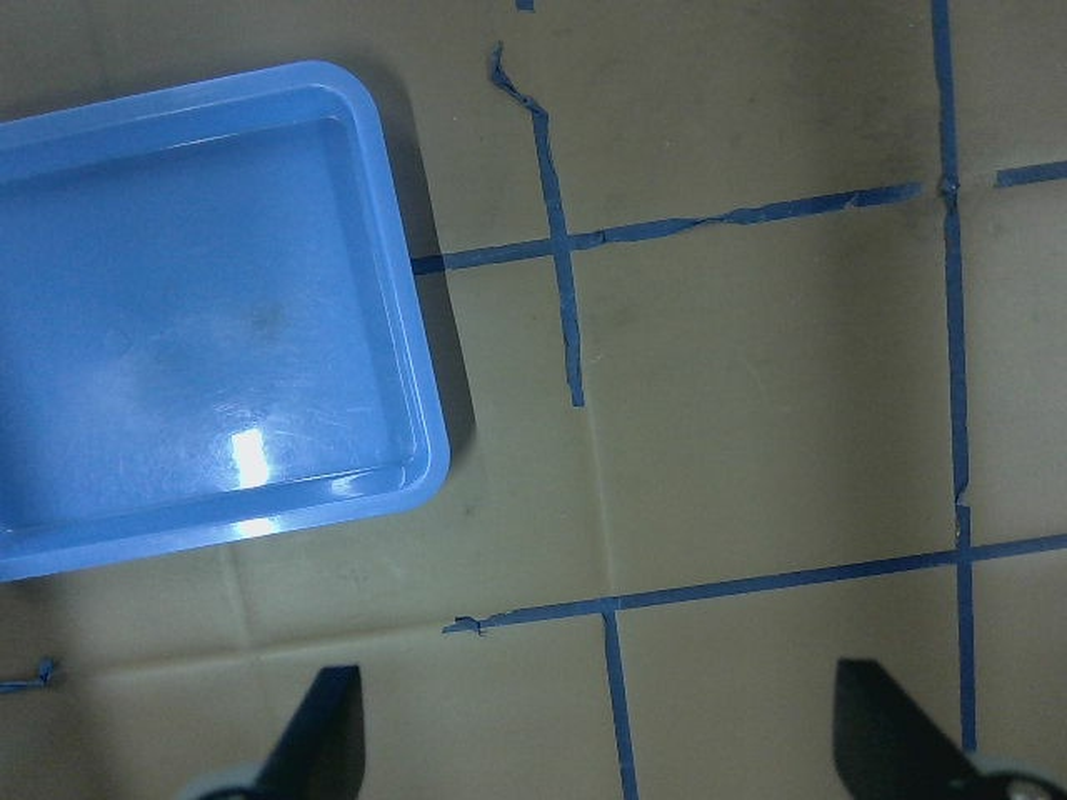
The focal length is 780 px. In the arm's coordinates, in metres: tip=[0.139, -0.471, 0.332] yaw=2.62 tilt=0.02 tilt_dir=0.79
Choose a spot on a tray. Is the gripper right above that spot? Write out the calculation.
Tray: at (425, 452)
Going straight down, the gripper lands at: (559, 420)
Gap right in the image ≈ -0.083 m
Gap up in the image ≈ -0.014 m
Image right, in the arm's axes = (cos(yaw), sin(yaw)) = (cos(2.62), sin(2.62)) = (-0.867, 0.498)
Image up, in the arm's axes = (-sin(yaw), cos(yaw)) = (-0.498, -0.867)
Move = gap right × image right + gap up × image up = -0.083 × (-0.867, 0.498) + (-0.014) × (-0.498, -0.867) = (0.079, -0.029) m
Target = tip + move = (0.139, -0.471) + (0.079, -0.029) = (0.218, -0.500) m
Length of the move = √(0.079² + (-0.029)²) = 0.084 m
Lined up (within 0.02 m)? 0.084 ≥ 0.02, so no
